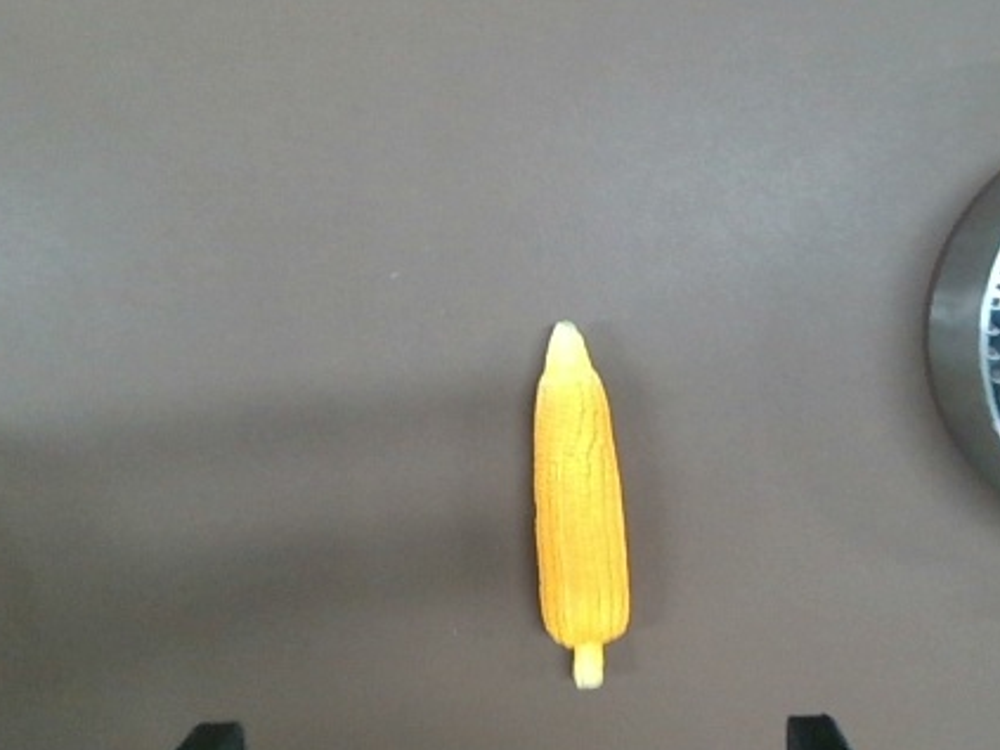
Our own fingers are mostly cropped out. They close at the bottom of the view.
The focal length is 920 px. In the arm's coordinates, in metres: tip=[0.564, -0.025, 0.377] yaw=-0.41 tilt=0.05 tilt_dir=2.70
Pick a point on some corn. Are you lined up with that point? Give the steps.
Corn: pixel (578, 483)
Where the gripper would land: (584, 440)
Gap right in the picture ≈ -0.004 m
Gap up in the picture ≈ -0.024 m
Picture right, in the arm's axes = (cos(yaw), sin(yaw)) = (cos(-0.41), sin(-0.41)) = (0.917, -0.399)
Picture up, in the arm's axes = (-sin(yaw), cos(yaw)) = (0.399, 0.917)
Move = gap right × picture right + gap up × picture up = -0.004 × (0.917, -0.399) + (-0.024) × (0.399, 0.917) = (-0.013, -0.020) m
Goal = tip + move = (0.564, -0.025) + (-0.013, -0.020) = (0.551, -0.045) m
Length of the move = √((-0.013)² + (-0.020)²) = 0.024 m
Lined up (within 0.02 m)? 0.024 ≥ 0.02, so no
